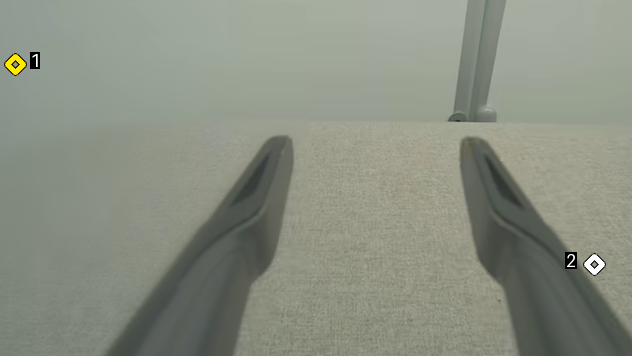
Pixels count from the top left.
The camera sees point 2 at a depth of 26.9 cm.
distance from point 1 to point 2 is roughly 93.1 cm
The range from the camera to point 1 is 78.8 cm.
